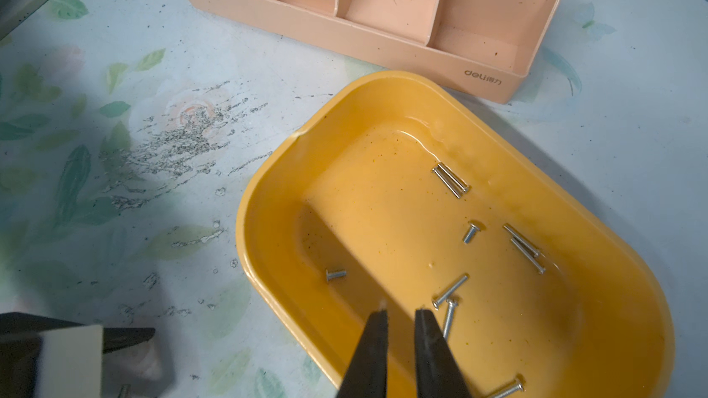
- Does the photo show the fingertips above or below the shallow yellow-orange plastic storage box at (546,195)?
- Below.
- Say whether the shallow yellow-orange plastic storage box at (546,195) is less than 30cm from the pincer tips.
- Yes.
